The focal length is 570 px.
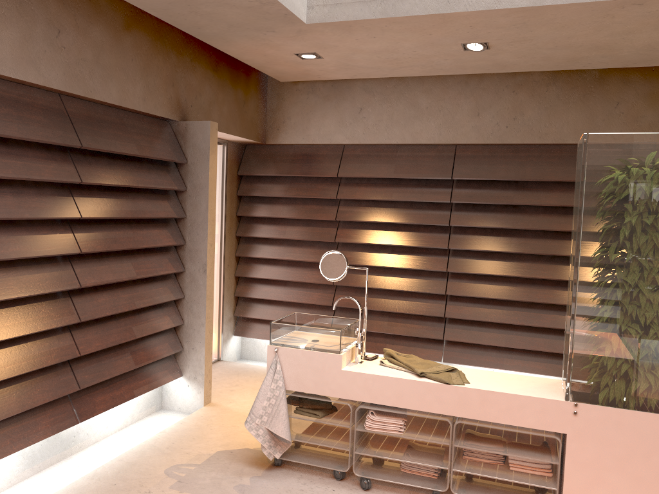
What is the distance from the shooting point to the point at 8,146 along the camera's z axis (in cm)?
272

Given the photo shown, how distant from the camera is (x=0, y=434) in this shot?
9.00ft

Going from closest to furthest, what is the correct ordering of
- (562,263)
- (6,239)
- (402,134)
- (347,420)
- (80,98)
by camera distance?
1. (6,239)
2. (347,420)
3. (80,98)
4. (562,263)
5. (402,134)

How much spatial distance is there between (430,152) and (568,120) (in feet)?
3.55

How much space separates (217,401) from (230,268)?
146 centimetres

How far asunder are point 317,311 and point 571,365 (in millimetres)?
2845

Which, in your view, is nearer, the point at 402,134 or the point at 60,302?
the point at 60,302

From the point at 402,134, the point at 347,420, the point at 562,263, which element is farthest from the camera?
the point at 402,134

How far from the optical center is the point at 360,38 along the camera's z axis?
3.56 meters

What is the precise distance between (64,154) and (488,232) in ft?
10.4

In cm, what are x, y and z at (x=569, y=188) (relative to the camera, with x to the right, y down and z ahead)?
(185, -45, 440)

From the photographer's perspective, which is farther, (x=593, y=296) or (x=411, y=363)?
(x=411, y=363)

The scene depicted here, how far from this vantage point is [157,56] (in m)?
3.72

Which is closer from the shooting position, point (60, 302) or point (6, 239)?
point (6, 239)

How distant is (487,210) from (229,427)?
259cm

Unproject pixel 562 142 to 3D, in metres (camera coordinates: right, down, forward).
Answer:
(1.80, -0.81, 4.40)

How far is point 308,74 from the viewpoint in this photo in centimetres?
461

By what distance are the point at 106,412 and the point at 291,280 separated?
202 cm

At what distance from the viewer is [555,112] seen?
14.5ft

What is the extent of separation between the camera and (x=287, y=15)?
318cm

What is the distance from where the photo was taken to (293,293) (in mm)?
5195

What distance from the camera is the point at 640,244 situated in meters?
2.45

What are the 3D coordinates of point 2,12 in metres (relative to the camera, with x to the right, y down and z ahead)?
(-1.51, -1.09, 2.65)
